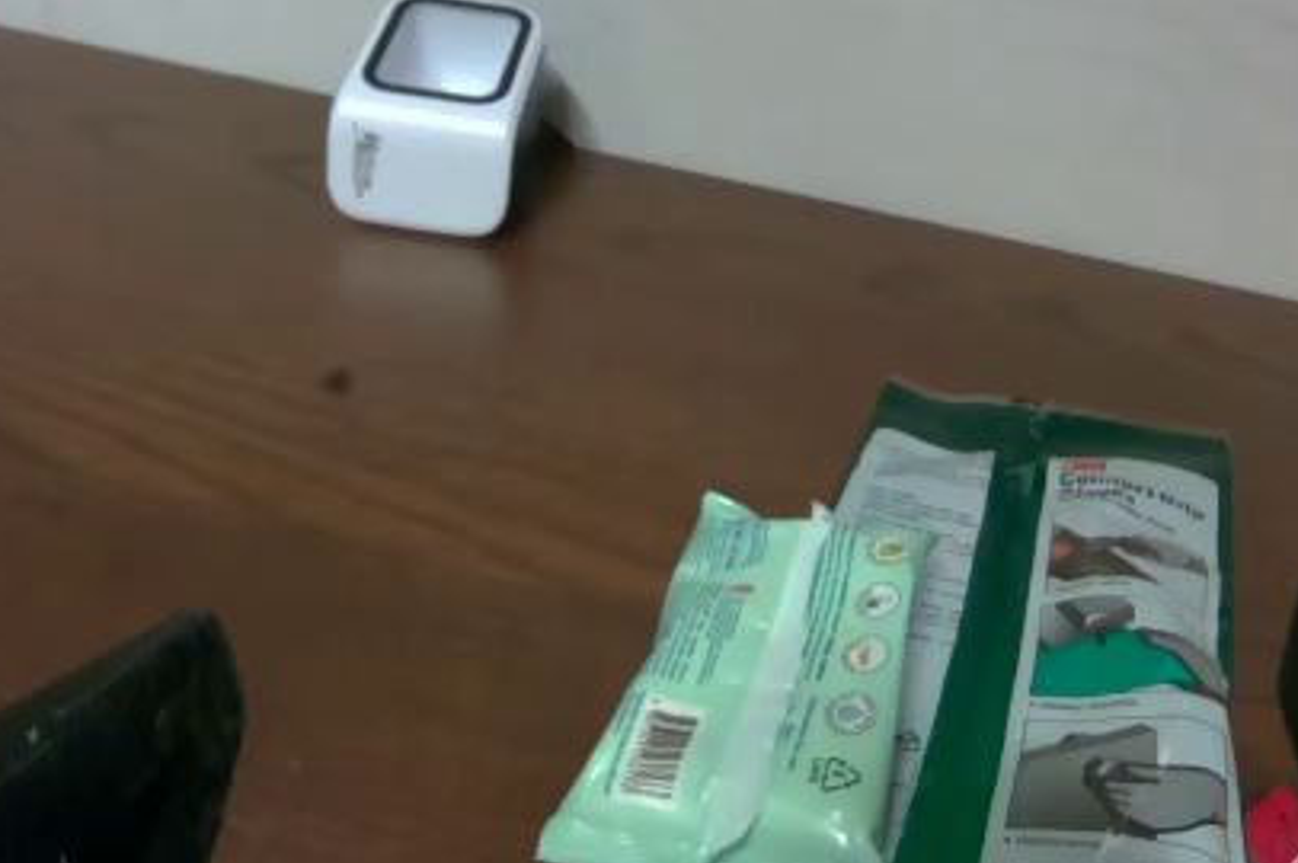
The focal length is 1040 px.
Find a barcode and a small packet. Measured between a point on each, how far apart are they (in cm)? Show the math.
Barcode: pixel (666, 730), depth ≈ 26.4 cm
Small packet: pixel (730, 791), depth ≈ 24.7 cm
Offset across the image ≈ 1.8 cm
Depth offset = 26.4 − 24.7 = 1.7 cm
Total distance = √(offset across the image² + depth offset²) = √(1.8² + 1.7²) = 2.5 cm
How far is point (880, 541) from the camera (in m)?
0.31
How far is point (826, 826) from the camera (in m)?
0.23
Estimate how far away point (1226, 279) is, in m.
0.61
